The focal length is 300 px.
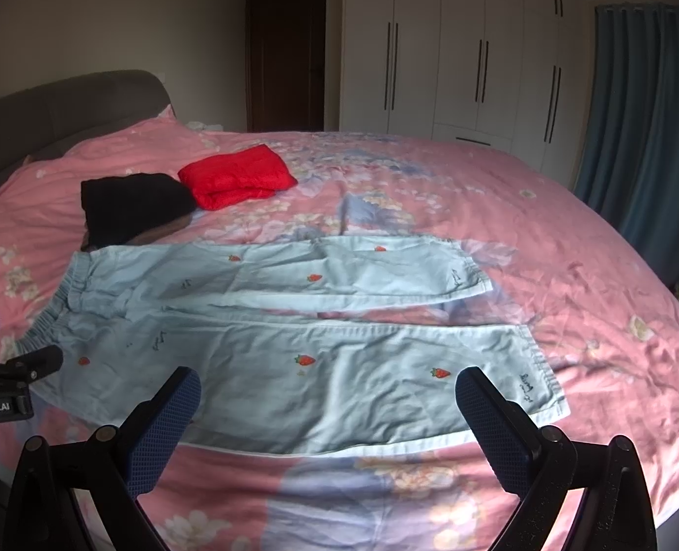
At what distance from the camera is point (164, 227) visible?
0.538 meters

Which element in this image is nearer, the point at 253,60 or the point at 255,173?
the point at 255,173

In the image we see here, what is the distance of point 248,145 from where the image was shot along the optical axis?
1212 millimetres

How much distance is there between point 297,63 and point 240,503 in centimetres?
359.2

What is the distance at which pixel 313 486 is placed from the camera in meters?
0.197

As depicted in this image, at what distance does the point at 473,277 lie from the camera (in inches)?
17.54

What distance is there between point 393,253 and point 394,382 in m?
0.247

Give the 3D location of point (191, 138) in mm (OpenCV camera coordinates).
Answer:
(-648, -614, 1132)

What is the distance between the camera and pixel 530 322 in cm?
36.3

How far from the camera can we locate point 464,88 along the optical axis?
1956mm

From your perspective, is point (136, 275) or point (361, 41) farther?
point (361, 41)

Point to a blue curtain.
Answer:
(650, 117)

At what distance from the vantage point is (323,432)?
0.791ft

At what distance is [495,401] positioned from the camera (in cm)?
7.8

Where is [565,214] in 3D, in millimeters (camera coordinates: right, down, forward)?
(623, -171, 654)

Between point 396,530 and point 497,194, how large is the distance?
2.615 ft

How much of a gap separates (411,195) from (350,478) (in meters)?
0.622

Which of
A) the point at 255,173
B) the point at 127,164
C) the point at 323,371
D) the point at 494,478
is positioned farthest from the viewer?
the point at 127,164
